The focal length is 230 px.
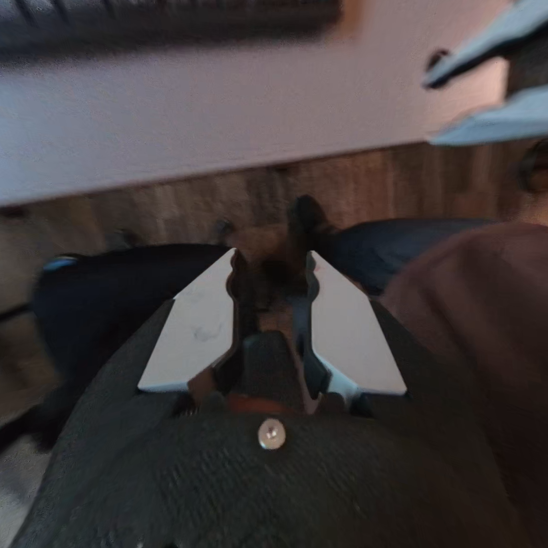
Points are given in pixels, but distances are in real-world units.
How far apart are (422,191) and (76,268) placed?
1330mm

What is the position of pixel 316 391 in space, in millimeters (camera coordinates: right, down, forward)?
(14, 37, 73)

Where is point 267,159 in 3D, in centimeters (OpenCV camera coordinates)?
(-0.7, -11.6, 23.3)

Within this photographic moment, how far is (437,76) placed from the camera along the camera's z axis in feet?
0.483

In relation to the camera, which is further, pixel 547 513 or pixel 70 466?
pixel 547 513

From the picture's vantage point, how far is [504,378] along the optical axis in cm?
16.7

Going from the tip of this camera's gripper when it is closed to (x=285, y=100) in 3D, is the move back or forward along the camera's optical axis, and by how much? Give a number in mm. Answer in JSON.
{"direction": "forward", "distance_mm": 70}

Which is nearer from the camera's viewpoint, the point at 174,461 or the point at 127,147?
the point at 174,461

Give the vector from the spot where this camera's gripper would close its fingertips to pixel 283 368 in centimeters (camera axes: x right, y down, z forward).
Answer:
(1.5, 16.4, 20.9)

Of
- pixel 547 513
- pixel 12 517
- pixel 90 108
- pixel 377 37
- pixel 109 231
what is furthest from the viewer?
pixel 12 517

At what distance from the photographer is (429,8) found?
0.728 feet

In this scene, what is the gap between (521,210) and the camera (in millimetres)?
1182

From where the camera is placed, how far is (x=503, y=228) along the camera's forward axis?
0.833 ft

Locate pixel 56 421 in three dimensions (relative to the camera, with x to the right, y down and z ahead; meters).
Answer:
(-0.425, 0.288, 0.449)

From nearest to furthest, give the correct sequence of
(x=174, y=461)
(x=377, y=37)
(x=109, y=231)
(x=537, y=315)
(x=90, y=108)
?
(x=174, y=461), (x=537, y=315), (x=90, y=108), (x=377, y=37), (x=109, y=231)

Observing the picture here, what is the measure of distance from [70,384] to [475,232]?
2.466 feet

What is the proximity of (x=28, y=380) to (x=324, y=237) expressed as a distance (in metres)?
1.422

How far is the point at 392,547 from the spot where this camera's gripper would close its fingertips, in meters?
0.131

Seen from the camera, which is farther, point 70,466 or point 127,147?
point 127,147

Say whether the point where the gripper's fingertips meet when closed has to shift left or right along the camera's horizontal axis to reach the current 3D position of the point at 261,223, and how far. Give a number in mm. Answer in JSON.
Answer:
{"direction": "left", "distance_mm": 56}

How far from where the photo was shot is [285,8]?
19.0cm

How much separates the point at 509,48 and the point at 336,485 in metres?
0.217

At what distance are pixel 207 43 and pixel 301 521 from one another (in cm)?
29.9

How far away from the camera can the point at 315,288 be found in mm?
101

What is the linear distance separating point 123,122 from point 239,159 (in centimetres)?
10.5

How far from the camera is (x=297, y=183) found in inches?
38.49

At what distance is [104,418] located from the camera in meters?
0.056
